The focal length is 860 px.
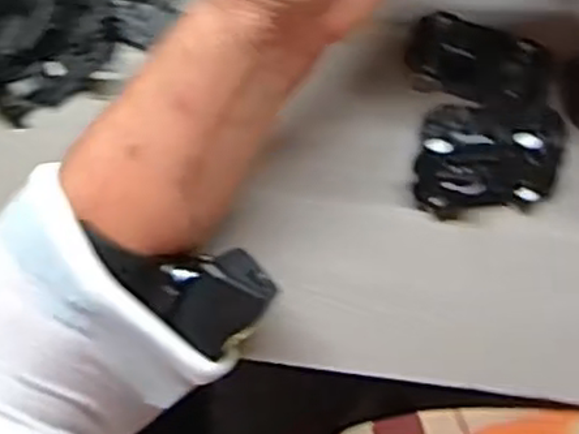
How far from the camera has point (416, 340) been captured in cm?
39.2

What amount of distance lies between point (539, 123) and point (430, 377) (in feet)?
0.41

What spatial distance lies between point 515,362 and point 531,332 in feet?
0.05

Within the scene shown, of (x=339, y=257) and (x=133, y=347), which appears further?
(x=339, y=257)

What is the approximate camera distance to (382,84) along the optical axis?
1.297ft

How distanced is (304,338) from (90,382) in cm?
9.5

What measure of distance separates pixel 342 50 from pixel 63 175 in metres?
0.14

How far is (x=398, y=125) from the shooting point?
39.2 cm

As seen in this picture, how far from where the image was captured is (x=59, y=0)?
0.41m

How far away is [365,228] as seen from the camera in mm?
395

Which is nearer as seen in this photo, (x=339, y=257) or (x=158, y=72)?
(x=158, y=72)

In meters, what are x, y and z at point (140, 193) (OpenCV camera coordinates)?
(-0.057, -0.009, 0.335)

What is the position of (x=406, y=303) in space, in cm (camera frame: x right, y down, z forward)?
(5.4, 4.0, 39.4)

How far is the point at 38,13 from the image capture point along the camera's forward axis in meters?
0.41

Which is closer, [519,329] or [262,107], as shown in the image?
[262,107]

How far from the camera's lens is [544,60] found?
0.38 m

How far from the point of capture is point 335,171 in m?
0.40

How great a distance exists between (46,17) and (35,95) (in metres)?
0.04

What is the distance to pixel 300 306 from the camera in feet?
1.29

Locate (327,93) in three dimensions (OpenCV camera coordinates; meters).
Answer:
(0.018, -0.057, 0.395)

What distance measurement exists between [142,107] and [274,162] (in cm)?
8.1
